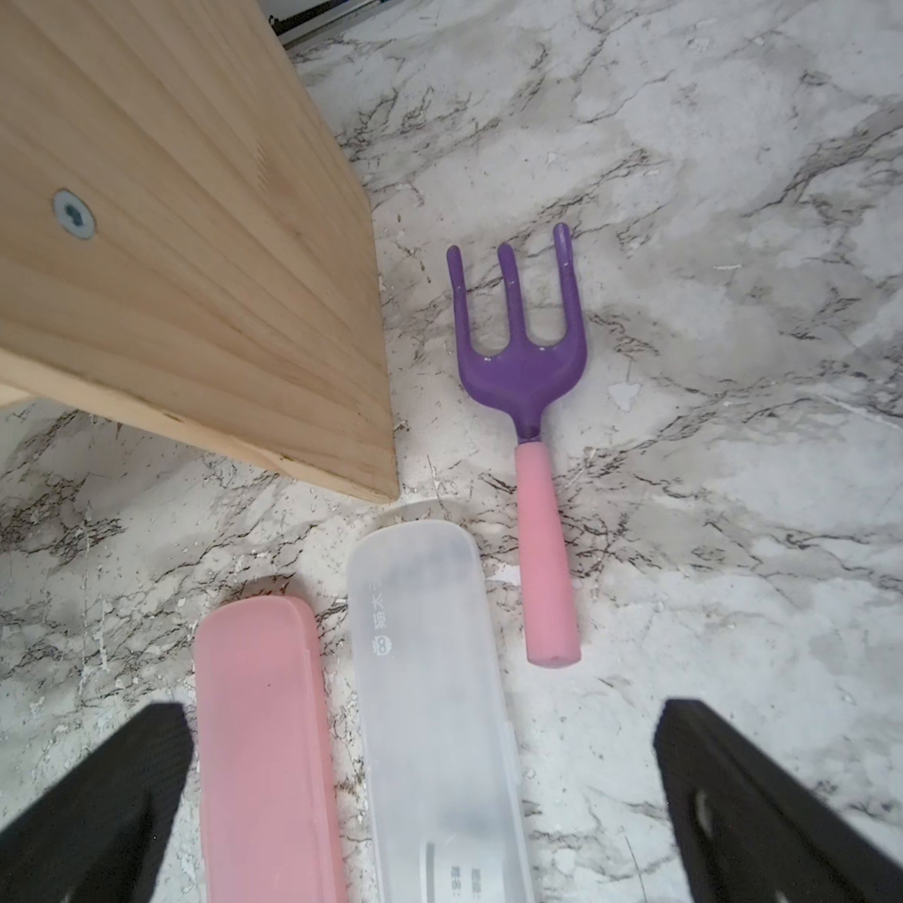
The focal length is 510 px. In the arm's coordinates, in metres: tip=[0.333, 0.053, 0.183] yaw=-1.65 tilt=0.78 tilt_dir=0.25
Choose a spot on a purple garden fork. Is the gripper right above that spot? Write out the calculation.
Purple garden fork: pixel (521, 378)
Going straight down, the gripper lands at: (524, 649)
Offset right in the picture ≈ 0.007 m
Offset up in the picture ≈ 0.133 m
Picture right, in the arm's axes = (cos(yaw), sin(yaw)) = (cos(-1.65), sin(-1.65)) = (-0.079, -0.997)
Picture up, in the arm's axes = (-sin(yaw), cos(yaw)) = (0.997, -0.079)
Move = offset right · picture right + offset up · picture up = 0.007 · (-0.079, -0.997) + 0.133 · (0.997, -0.079) = (0.132, -0.017) m
Goal = tip + move = (0.333, 0.053) + (0.132, -0.017) = (0.465, 0.036) m
Distance to move = √(0.132² + (-0.017)²) = 0.133 m
Lined up (within 0.02 m)? 0.133 ≥ 0.02, so no
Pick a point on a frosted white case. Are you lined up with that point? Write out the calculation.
Frosted white case: pixel (441, 757)
Going straight down, the gripper lands at: (524, 649)
Offset right in the picture ≈ -0.042 m
Offset up in the picture ≈ -0.048 m
Picture right, in the arm's axes = (cos(yaw), sin(yaw)) = (cos(-1.65), sin(-1.65)) = (-0.079, -0.997)
Picture up, in the arm's axes = (-sin(yaw), cos(yaw)) = (0.997, -0.079)
Move = offset right · picture right + offset up · picture up = -0.042 · (-0.079, -0.997) + (-0.048) · (0.997, -0.079) = (-0.045, 0.046) m
Goal = tip + move = (0.333, 0.053) + (-0.045, 0.046) = (0.288, 0.099) m
Distance to move = √((-0.045)² + 0.046²) = 0.064 m
Lined up (within 0.02 m)? 0.064 ≥ 0.02, so no
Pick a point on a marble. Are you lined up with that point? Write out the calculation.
Marble: pixel (837, 437)
Going straight down, the gripper lands at: (524, 649)
Offset right in the picture ≈ 0.148 m
Offset up in the picture ≈ 0.093 m
Picture right, in the arm's axes = (cos(yaw), sin(yaw)) = (cos(-1.65), sin(-1.65)) = (-0.079, -0.997)
Picture up, in the arm's axes = (-sin(yaw), cos(yaw)) = (0.997, -0.079)
Move = offset right · picture right + offset up · picture up = 0.148 · (-0.079, -0.997) + 0.093 · (0.997, -0.079) = (0.081, -0.155) m
Goal = tip + move = (0.333, 0.053) + (0.081, -0.155) = (0.414, -0.102) m
Distance to move = √(0.081² + (-0.155)²) = 0.175 m
Lined up (within 0.02 m)? 0.175 ≥ 0.02, so no
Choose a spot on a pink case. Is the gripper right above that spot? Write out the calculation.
Pink case: pixel (266, 766)
Going straight down, the gripper lands at: (524, 649)
Offset right in the picture ≈ -0.141 m
Offset up in the picture ≈ -0.060 m
Picture right, in the arm's axes = (cos(yaw), sin(yaw)) = (cos(-1.65), sin(-1.65)) = (-0.079, -0.997)
Picture up, in the arm's axes = (-sin(yaw), cos(yaw)) = (0.997, -0.079)
Move = offset right · picture right + offset up · picture up = -0.141 · (-0.079, -0.997) + (-0.060) · (0.997, -0.079) = (-0.049, 0.145) m
Goal = tip + move = (0.333, 0.053) + (-0.049, 0.145) = (0.284, 0.198) m
Distance to move = √((-0.049)² + 0.145²) = 0.153 m
Lined up (within 0.02 m)? 0.153 ≥ 0.02, so no
